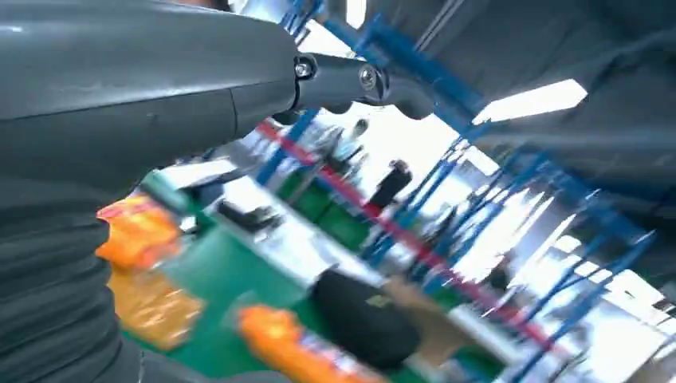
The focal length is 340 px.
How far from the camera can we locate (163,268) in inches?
21.51

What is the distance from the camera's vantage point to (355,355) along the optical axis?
663 mm

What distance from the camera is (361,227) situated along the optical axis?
240.3cm

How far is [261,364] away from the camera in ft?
1.651
